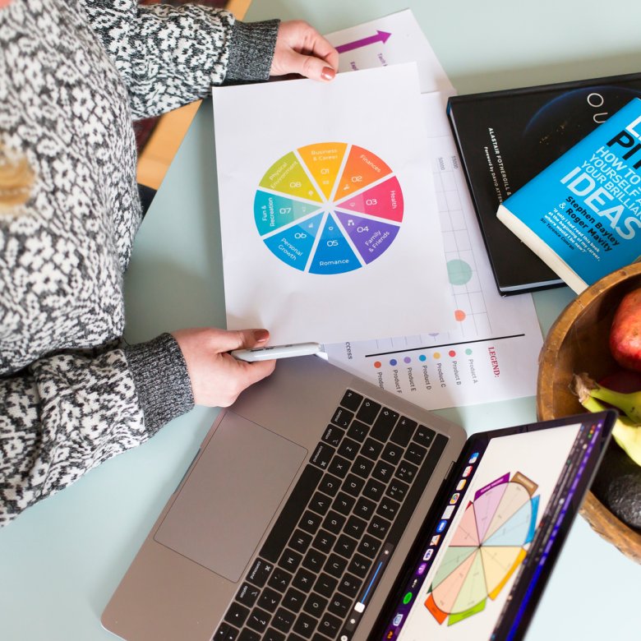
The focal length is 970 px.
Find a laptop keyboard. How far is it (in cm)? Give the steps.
Position in the image: (336, 528)
Endpoints: (267, 638), (405, 417)
Size in the image = √((405 − 267)² + (638 − 417)²) = 261 px
Actual size ≈ 18.4 cm
Depth = focal length × actual size / size in the image = 970 × 18.4 / 261 = 68.4 cm
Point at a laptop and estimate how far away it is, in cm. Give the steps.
Position in the image: (357, 520)
Endpoints: (135, 557), (587, 487)
Size in the image = √((587 − 135)² + (557 − 487)²) = 457 px
Actual size ≈ 31.9 cm
Depth = focal length × actual size / size in the image = 970 × 31.9 / 457 = 67.7 cm
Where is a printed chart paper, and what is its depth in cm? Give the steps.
Position in the image: (477, 301)
Endpoints: (404, 11), (470, 403)
Size in the image = √((470 − 404)² + (403 − 11)²) = 398 px
Actual size ≈ 30.1 cm
Depth = focal length × actual size / size in the image = 970 × 30.1 / 398 = 73.4 cm
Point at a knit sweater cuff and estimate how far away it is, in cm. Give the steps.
Position in the image: (160, 380)
Endpoints: (153, 339), (167, 422)
Size in the image = √((167 − 153)² + (422 − 339)²) = 84 px
Actual size ≈ 6.1 cm
Depth = focal length × actual size / size in the image = 970 × 6.1 / 84 = 70.4 cm
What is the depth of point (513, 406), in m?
0.723
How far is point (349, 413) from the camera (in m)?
0.711
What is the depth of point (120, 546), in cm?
69.4
